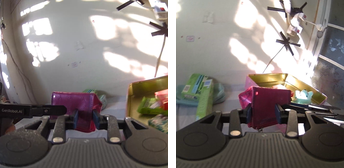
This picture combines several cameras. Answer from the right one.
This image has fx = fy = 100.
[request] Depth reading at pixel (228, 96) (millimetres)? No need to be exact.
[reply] Its depth is about 374 mm.
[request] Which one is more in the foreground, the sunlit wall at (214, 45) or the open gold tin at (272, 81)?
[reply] Pretty sure it's the sunlit wall.
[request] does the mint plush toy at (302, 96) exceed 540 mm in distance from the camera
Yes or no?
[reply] no
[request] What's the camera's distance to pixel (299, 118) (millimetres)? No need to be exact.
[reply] That's 93 mm.
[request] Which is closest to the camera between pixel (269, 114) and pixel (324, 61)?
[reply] pixel (269, 114)
